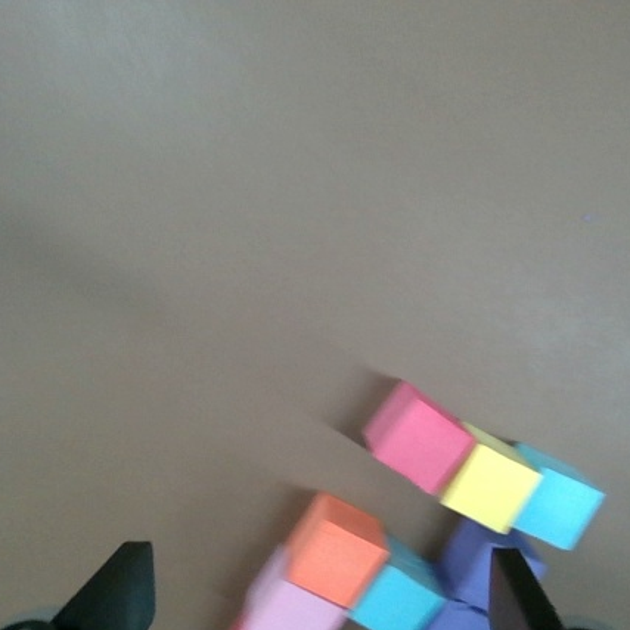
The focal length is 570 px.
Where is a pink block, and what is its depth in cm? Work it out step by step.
Position in the image: (415, 435)
Endpoints: (396, 469), (441, 407)
Size in pixels = √((441 - 396)² + (469 - 407)²) = 77 px
Actual size ≈ 6.1 cm
Depth = focal length · actual size / size in pixels = 570 · 6.1 / 77 = 45.2 cm
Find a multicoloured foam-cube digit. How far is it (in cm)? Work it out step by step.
Position in the image: (490, 490)
Endpoints: (462, 467), (527, 500)
Size in pixels = √((527 - 462)² + (500 - 467)²) = 73 px
Actual size ≈ 6.2 cm
Depth = focal length · actual size / size in pixels = 570 · 6.2 / 73 = 48.4 cm
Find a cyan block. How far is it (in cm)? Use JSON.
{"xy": [405, 598], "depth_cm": 48.0}
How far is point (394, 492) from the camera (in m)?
0.523
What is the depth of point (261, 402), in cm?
49.4
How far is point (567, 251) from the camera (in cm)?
49.1
